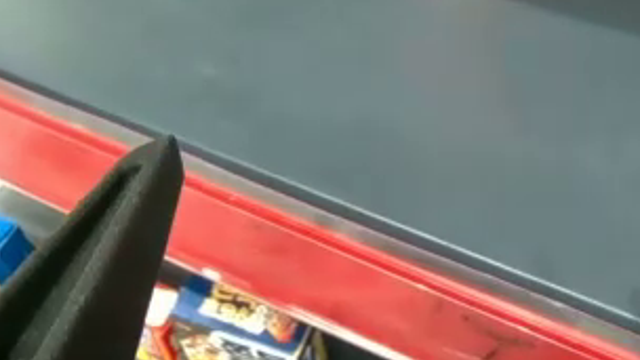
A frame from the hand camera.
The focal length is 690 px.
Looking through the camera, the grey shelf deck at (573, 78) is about 29.9 centimeters away.
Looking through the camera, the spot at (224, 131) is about 29.0 centimeters away.
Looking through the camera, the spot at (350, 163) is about 27.7 centimeters away.
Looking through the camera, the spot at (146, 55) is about 32.0 centimeters away.
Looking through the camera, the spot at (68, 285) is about 9.2 centimeters away.
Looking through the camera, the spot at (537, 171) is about 26.9 centimeters away.
